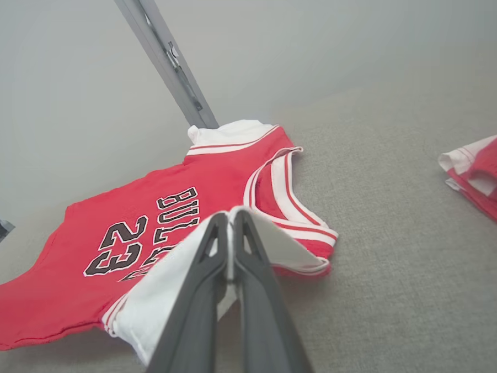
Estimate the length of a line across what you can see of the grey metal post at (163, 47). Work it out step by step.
Actual size ~ 7.7 cm
Edge pixels: (149, 57), (175, 40)
Size in pixels = sqrt((175 - 149)**2 + (57 - 40)**2) = 31 px
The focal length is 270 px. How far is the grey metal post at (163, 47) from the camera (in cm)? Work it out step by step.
Depth = focal length * actual size / size in pixels = 270 * 7.7 / 31 = 67.1 cm
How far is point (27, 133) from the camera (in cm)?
84.6
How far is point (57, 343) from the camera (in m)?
0.28
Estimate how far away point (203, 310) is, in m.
0.06
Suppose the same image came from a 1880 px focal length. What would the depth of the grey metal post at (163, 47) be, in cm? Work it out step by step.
Depth = focal length * actual size / size in pixels = 1880 * 7.7 / 31 = 467.0 cm
